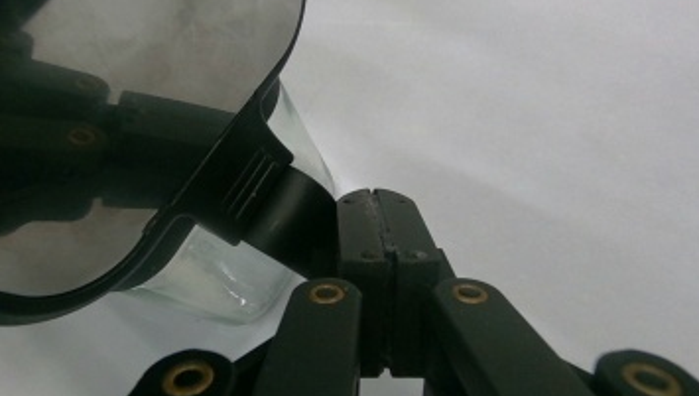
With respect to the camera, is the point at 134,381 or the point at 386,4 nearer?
the point at 134,381

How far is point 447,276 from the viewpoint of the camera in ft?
0.263

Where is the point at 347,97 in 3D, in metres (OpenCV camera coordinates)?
(-0.001, -0.044, 0.189)

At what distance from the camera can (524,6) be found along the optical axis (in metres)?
0.187

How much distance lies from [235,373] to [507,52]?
6.68 inches

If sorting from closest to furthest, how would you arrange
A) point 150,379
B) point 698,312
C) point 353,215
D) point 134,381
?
point 150,379 → point 353,215 → point 698,312 → point 134,381

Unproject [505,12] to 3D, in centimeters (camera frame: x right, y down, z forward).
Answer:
(6.7, -8.0, 18.8)

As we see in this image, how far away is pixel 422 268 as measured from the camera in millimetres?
76

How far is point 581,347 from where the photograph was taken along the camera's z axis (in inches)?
5.10

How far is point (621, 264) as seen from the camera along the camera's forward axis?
13.7 centimetres

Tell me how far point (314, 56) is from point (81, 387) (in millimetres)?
170

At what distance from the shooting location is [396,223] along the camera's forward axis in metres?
0.090

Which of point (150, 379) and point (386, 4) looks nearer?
point (150, 379)

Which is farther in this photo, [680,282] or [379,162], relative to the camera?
[379,162]

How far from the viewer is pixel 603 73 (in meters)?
0.165

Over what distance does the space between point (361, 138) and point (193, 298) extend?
93 millimetres

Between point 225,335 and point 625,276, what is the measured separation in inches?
5.37

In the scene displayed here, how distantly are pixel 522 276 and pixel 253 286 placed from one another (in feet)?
0.316

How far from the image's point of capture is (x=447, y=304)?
0.220 ft

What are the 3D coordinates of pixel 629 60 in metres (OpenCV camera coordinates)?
(0.106, -0.052, 0.165)

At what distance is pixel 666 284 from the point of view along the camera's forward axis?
0.131 meters

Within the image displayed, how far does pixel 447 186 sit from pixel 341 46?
0.088m

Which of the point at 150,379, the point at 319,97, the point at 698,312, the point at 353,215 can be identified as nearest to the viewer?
the point at 150,379
